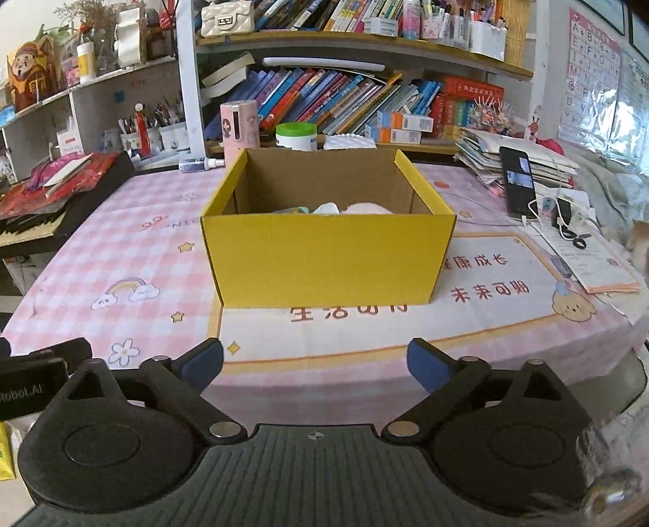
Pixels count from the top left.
What's the depth to the point at (x=160, y=145) in meters?
Answer: 0.820 meters
Distance of the bench @ (x=122, y=247) from the lens in meters?
Answer: 0.431 meters
What distance separates the bench @ (x=122, y=247) from the yellow box @ (x=327, y=253) in meters?
Answer: 0.359 meters
Using depth, how far is the point at (x=278, y=137) from the point at (x=200, y=406) in meters?
Answer: 0.637 meters
Tell me the distance from the viewpoint to the yellow box @ (x=327, y=253). In meters, please.
Answer: 0.288 meters
How much more depth does the point at (x=312, y=379) have than the point at (x=200, y=406) in meters?
Answer: 0.203 meters
Tell me the distance from the viewpoint to the point at (x=402, y=309). In meters, please.
Answer: 0.335 meters
How far away does the point at (x=278, y=137) sit from the point where this was shot in meters?
Answer: 0.614 meters
